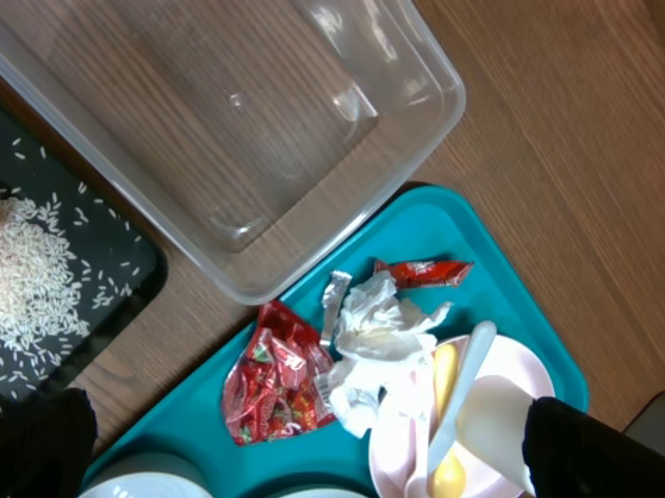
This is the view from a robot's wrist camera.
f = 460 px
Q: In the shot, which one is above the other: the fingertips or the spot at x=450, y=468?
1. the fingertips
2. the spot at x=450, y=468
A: 1. the fingertips
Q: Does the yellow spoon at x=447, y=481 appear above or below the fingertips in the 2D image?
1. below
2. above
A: 1. below
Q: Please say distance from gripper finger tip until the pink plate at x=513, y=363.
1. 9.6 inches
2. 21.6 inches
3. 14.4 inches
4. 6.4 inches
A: 3. 14.4 inches
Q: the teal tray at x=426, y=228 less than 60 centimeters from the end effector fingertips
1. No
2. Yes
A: 2. Yes
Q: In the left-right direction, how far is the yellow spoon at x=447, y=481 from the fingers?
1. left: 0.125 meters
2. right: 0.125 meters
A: 2. right: 0.125 meters
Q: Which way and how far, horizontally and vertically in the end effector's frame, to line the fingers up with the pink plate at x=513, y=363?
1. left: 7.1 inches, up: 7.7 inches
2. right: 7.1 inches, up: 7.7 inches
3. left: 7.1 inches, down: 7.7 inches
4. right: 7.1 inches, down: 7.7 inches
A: 4. right: 7.1 inches, down: 7.7 inches
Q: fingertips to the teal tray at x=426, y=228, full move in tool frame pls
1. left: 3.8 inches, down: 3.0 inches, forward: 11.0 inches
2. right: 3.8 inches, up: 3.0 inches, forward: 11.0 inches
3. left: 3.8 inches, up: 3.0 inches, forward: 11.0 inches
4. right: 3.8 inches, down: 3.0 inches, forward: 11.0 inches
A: 4. right: 3.8 inches, down: 3.0 inches, forward: 11.0 inches
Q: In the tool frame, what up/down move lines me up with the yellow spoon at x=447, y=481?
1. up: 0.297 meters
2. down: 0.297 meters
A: 2. down: 0.297 meters
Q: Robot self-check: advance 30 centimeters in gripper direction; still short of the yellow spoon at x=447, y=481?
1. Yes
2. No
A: 2. No
